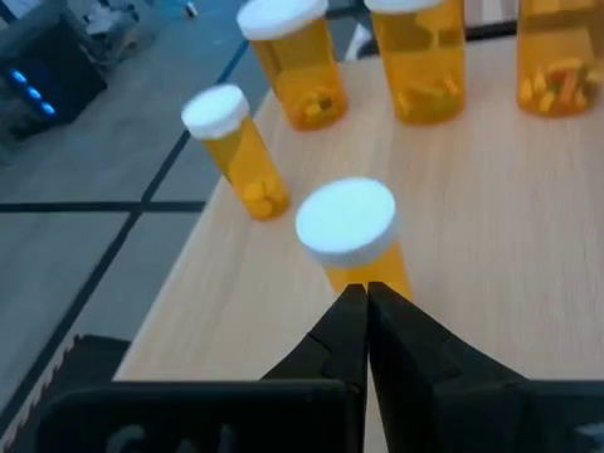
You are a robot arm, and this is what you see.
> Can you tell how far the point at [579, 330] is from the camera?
0.124 metres or so.
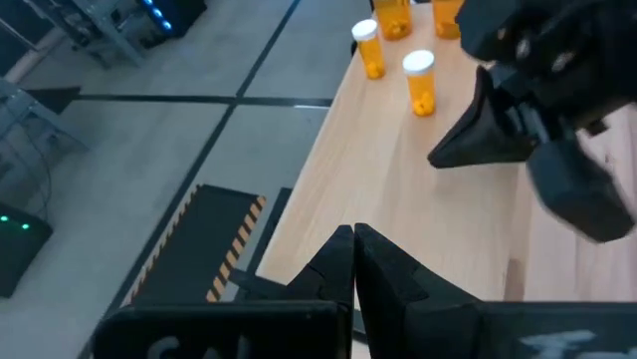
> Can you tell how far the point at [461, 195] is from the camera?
0.265 metres or so.
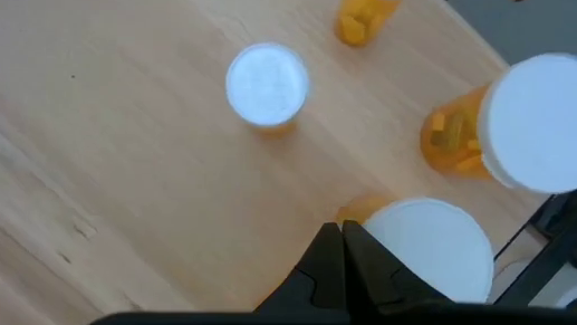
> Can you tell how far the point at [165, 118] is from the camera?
0.175 metres or so.
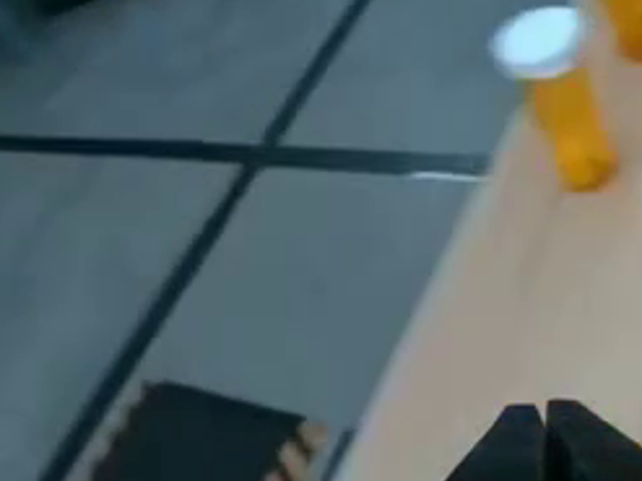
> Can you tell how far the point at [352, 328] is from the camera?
1.669 metres or so.
